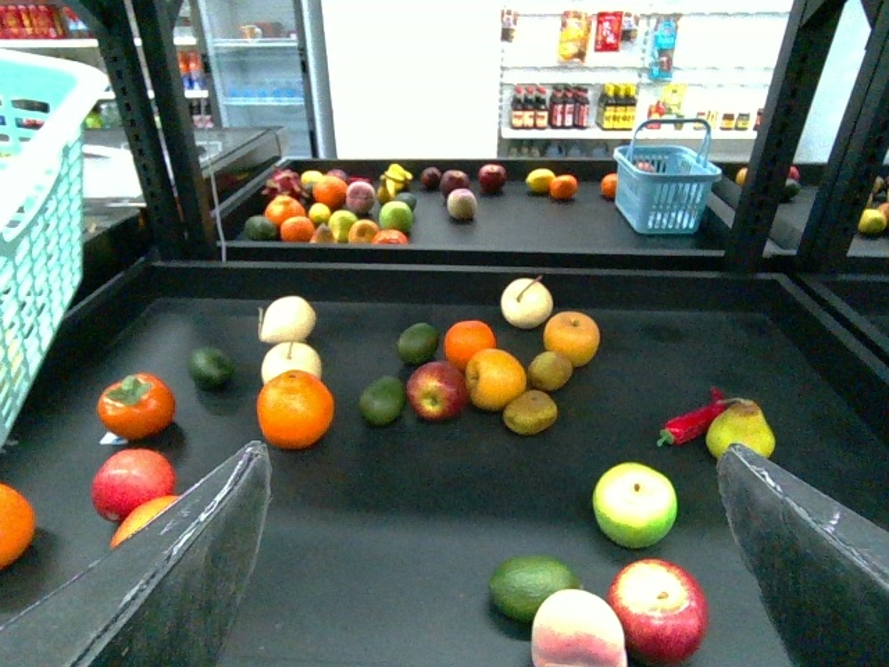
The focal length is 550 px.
Where does the red apple seen at 657,609 lie vertically with respect to the gripper's line of approach, according to the wrist camera? -> 0.35 m down
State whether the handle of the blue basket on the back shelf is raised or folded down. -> raised upright
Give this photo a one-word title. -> Produce
Is the gripper going to be short of the red apple seen at 657,609 even after moving 0.17 m in the direction it points? Return a boolean. -> true
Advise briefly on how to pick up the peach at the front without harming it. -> grip gently to avoid bruising
